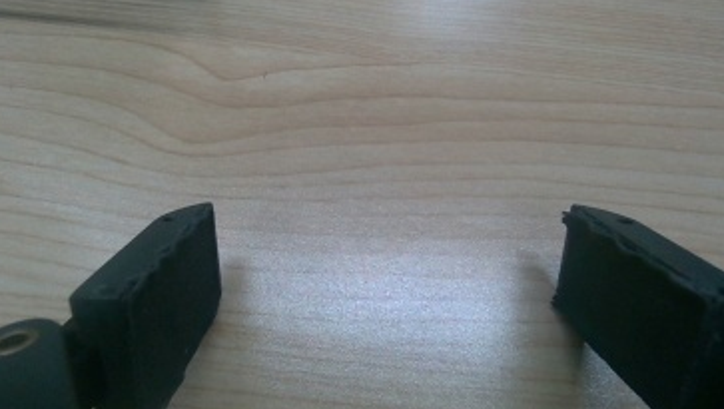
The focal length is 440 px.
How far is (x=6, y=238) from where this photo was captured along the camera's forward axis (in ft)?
0.36

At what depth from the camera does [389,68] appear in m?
0.14

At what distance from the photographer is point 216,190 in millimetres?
119

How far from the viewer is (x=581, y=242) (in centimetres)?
8.3

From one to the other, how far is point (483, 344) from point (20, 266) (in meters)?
0.12

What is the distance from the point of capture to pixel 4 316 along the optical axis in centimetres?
10.1

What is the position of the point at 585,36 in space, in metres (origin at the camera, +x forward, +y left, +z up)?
(0.149, -0.076, 0.057)

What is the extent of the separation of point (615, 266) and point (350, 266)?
0.06m

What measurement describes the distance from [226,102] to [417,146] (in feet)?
0.20

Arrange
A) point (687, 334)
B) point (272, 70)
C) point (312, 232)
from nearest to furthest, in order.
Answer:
1. point (687, 334)
2. point (312, 232)
3. point (272, 70)

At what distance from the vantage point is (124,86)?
13.5 centimetres

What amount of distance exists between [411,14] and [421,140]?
0.178 ft

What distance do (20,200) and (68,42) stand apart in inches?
2.42

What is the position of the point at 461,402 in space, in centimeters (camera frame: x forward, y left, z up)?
(9.5, -2.2, -4.3)

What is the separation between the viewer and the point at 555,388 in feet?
0.32

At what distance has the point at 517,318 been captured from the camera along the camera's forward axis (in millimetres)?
104

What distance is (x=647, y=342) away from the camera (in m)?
0.07

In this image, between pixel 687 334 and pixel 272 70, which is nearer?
pixel 687 334

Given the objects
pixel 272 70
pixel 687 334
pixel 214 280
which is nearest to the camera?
pixel 687 334

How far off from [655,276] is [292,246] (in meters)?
0.08

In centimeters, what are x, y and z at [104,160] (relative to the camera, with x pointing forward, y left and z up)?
(12.2, 7.4, 1.3)

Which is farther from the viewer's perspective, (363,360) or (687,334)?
(363,360)
